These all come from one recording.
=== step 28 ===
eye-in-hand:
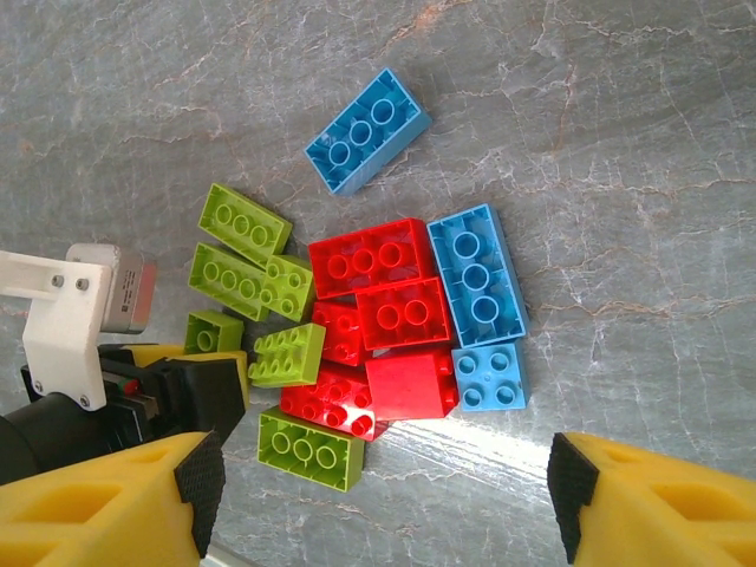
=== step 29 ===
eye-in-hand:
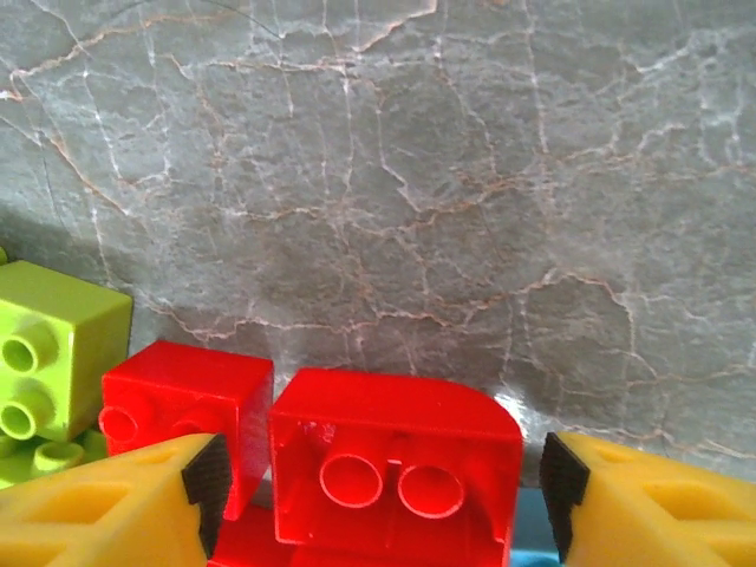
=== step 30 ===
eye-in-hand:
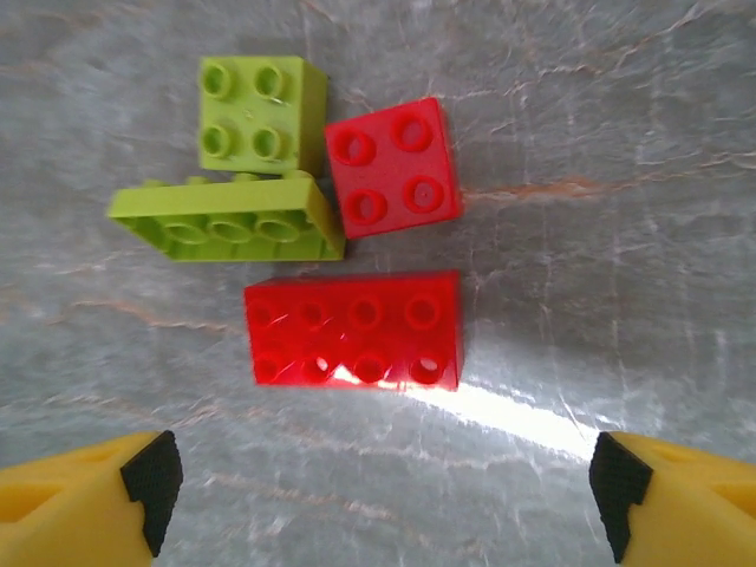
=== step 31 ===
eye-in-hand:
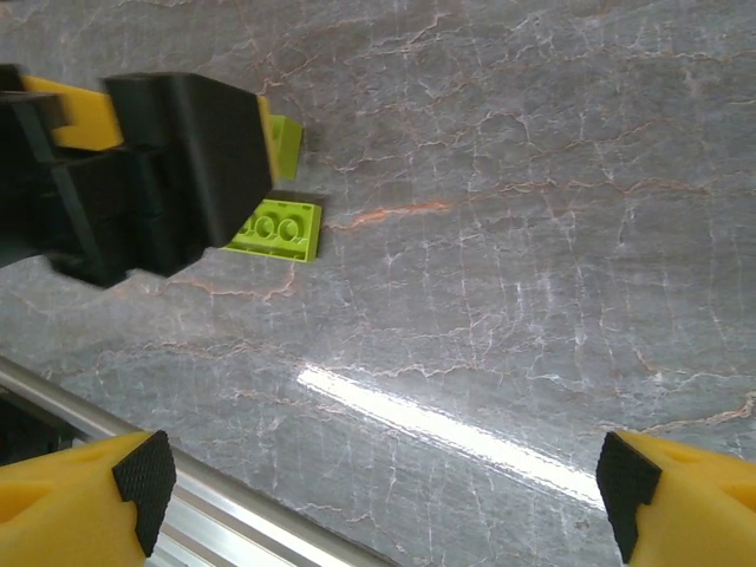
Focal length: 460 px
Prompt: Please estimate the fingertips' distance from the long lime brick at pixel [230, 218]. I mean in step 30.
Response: 79mm

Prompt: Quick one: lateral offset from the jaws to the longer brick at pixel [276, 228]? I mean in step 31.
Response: left: 61mm

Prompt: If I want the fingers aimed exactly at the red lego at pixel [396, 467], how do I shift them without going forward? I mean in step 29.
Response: right: 2mm; down: 4mm

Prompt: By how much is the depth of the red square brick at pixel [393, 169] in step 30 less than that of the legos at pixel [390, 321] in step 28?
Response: 123mm

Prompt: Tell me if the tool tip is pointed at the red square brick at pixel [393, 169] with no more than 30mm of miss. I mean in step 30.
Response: no

